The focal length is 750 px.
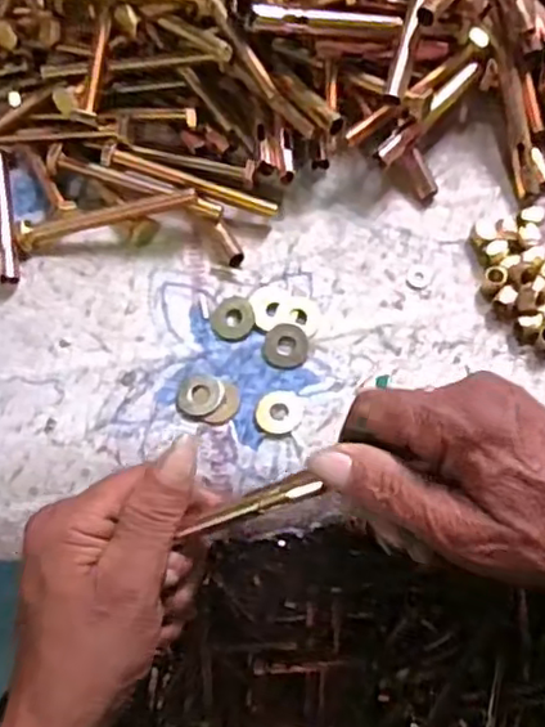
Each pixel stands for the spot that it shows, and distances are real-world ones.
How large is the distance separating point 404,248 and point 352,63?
0.108 meters

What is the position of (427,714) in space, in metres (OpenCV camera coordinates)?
(0.130, 0.295, 0.608)

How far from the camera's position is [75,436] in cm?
40.3

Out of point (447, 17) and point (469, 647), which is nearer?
point (447, 17)

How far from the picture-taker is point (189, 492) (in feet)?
1.044

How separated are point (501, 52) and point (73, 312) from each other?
28.2 cm

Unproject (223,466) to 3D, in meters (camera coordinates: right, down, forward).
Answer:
(-0.026, 0.054, 0.391)

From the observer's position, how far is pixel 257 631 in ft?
2.153

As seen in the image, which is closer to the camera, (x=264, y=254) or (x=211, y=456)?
(x=211, y=456)

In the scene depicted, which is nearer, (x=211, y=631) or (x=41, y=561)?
(x=41, y=561)

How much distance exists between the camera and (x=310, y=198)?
1.477 ft

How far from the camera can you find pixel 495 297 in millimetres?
407

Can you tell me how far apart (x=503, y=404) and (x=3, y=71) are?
381mm

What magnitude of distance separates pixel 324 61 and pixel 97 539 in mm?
290

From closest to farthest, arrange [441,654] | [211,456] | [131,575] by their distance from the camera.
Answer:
[131,575], [211,456], [441,654]

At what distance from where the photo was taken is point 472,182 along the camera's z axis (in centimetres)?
44.4

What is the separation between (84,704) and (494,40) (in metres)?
0.397

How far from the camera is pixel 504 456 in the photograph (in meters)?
0.260

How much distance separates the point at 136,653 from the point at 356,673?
14.97 inches

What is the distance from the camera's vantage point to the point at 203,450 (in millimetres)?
392

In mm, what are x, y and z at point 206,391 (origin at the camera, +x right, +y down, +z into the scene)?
(-35, 16, 406)

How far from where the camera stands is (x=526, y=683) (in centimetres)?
65.2

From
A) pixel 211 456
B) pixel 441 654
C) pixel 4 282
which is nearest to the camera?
pixel 211 456
